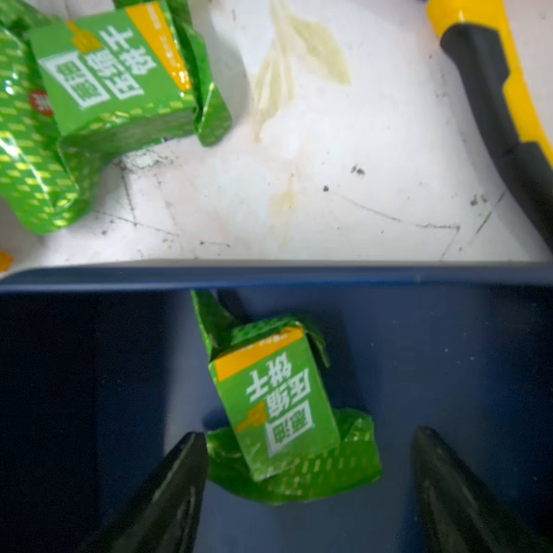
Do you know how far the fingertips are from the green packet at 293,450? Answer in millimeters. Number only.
8
